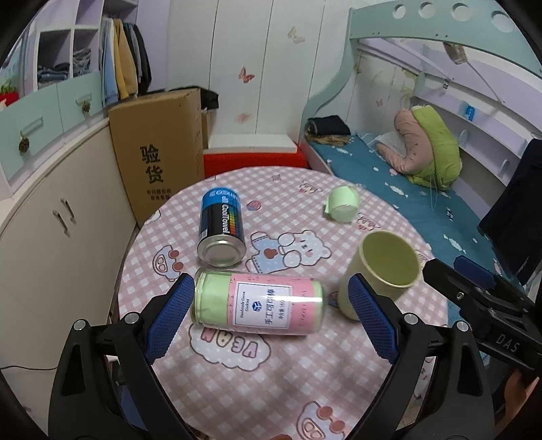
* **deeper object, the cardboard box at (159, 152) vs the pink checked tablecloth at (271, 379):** The cardboard box
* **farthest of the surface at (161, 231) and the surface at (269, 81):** The surface at (269, 81)
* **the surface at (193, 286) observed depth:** 4.4 in
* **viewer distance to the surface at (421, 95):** 55.1 in
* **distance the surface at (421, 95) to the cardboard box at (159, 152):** 91.0 in
